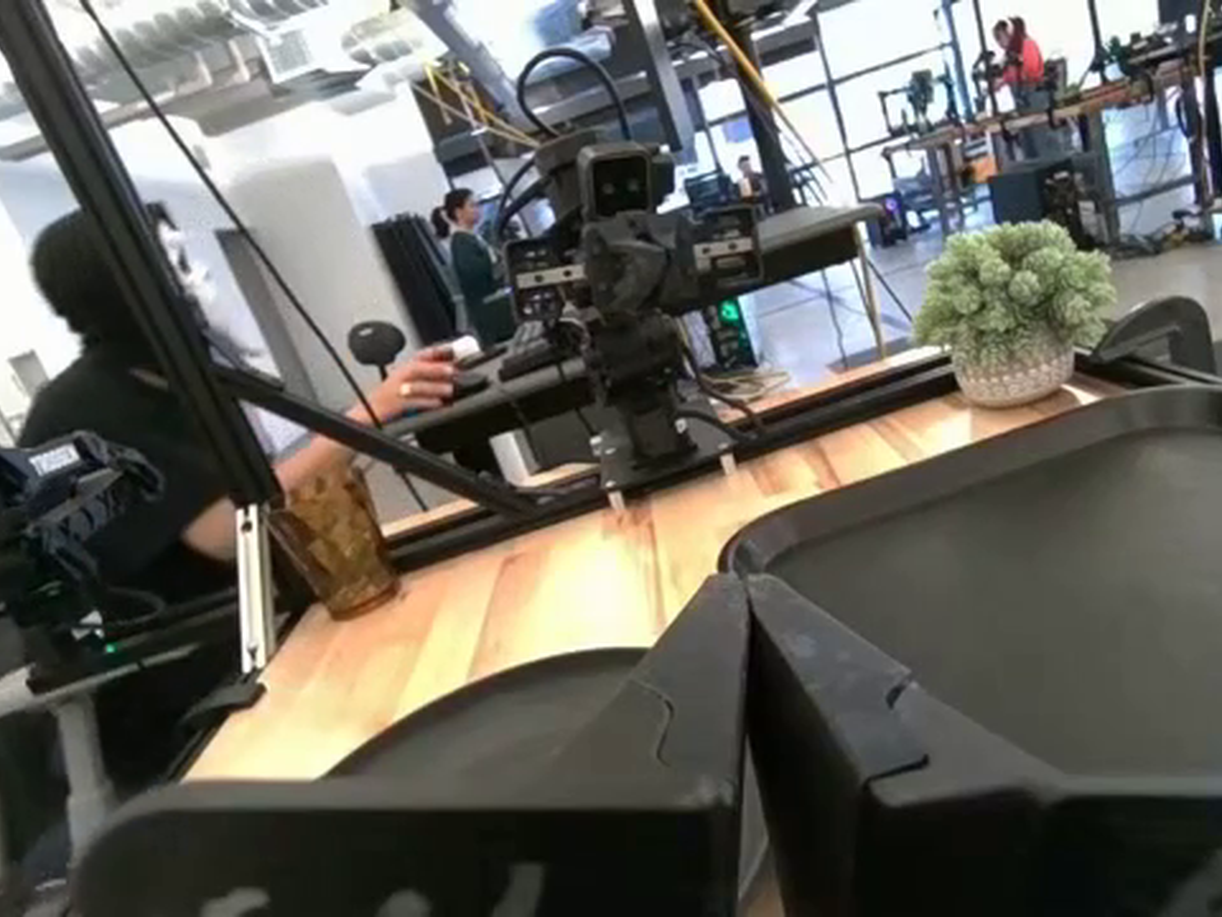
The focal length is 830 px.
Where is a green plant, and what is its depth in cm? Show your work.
Pixel: (1019, 289)
Edges: (922, 308), (1109, 271)
Apparent span = sqrt((1109 - 922)^2 + (308 - 271)^2) = 191 px
Real span ≈ 14.0 cm
Depth = focal length * real span / apparent span = 830 * 14.0 / 191 = 60.8 cm
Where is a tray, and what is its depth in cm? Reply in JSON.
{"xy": [1172, 582], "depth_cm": 40.4}
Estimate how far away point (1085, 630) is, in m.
0.39
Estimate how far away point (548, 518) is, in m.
0.77
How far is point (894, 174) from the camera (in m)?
4.72
